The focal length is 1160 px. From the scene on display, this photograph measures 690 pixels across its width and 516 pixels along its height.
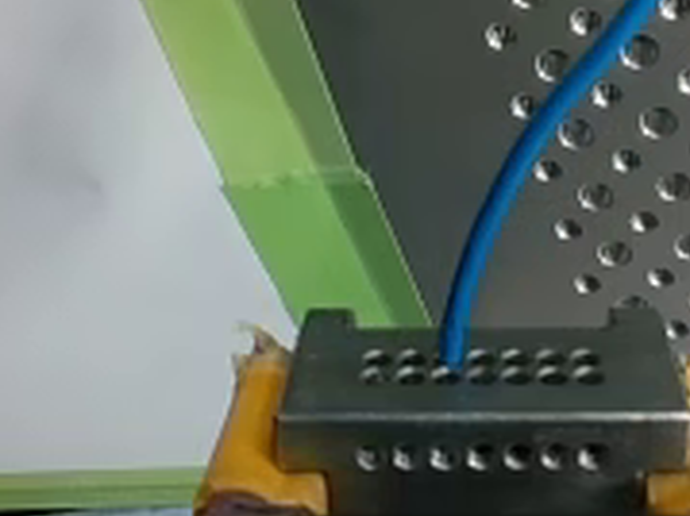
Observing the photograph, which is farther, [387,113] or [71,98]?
[71,98]

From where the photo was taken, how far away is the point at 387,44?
0.898 ft

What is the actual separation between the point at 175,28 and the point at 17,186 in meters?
0.090

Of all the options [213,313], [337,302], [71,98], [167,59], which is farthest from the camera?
[213,313]

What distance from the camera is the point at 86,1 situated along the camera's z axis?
0.963ft

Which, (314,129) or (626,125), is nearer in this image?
(626,125)

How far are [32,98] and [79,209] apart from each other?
40 mm

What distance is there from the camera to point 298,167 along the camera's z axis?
310mm

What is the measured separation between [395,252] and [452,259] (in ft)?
0.054

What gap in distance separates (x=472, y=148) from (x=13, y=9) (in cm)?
12.1

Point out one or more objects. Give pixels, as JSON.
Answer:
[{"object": "blue cable", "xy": [599, 55]}]

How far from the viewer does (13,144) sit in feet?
1.112

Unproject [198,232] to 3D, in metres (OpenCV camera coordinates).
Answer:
(-0.042, -0.007, 0.342)

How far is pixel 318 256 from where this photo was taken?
0.332 meters

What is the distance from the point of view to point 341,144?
0.985 feet

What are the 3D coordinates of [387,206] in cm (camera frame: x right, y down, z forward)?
(1.1, -1.4, 31.1)

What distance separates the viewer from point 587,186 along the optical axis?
291 millimetres

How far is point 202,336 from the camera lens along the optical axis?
37.7cm
